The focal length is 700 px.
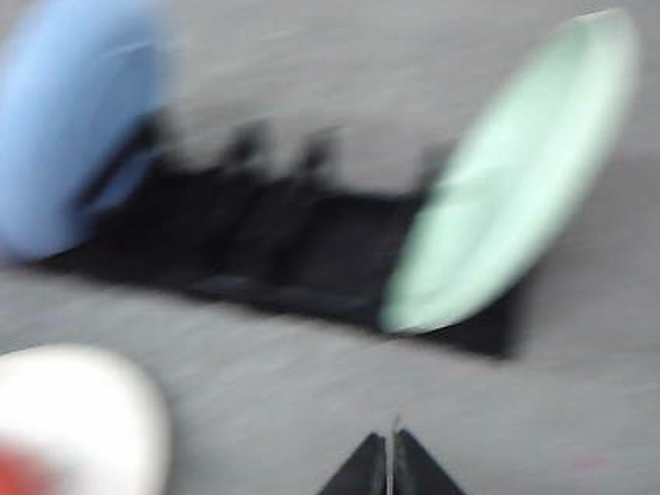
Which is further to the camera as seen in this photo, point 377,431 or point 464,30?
point 464,30

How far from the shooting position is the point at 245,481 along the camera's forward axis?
40.4 cm

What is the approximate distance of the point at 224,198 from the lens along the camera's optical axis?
516 mm

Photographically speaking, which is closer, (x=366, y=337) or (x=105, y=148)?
(x=366, y=337)

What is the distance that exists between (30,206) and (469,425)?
29.7 centimetres

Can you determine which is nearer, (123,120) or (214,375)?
(214,375)

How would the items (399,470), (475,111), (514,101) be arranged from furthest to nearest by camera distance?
(475,111) → (514,101) → (399,470)

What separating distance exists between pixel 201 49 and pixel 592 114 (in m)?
0.514

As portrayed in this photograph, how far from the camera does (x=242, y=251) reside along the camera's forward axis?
52.0 centimetres

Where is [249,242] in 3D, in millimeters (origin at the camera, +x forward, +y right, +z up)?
(526, -59, 4)

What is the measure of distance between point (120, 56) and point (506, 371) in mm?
314

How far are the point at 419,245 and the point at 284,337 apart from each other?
0.365ft

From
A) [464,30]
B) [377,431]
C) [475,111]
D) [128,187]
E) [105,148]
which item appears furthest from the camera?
[464,30]

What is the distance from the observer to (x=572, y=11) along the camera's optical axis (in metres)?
0.679

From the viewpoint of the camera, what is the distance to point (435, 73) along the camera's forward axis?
0.650 meters

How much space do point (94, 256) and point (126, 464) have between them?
16.5 cm

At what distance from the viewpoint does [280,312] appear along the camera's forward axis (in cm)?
48.2

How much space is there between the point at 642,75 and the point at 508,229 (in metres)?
0.364

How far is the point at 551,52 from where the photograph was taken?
426 millimetres

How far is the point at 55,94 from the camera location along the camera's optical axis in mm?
424

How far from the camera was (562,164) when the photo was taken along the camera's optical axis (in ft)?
1.019

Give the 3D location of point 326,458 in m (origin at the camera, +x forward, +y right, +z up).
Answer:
(0.404, -0.002, -0.123)

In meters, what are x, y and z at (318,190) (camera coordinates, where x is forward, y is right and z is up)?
(0.533, -0.009, 0.043)
